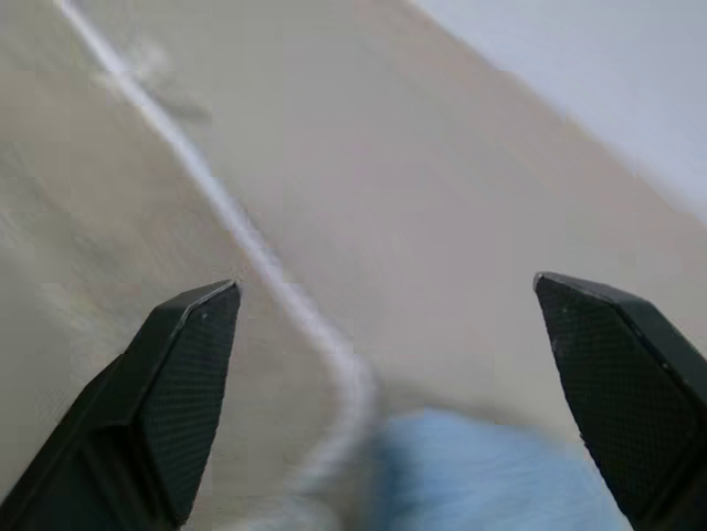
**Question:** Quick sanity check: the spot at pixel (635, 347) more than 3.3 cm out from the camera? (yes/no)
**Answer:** yes

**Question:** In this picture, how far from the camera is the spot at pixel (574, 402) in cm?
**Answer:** roughly 8.6 cm

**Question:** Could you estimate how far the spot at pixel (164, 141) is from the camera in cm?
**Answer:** roughly 26.4 cm

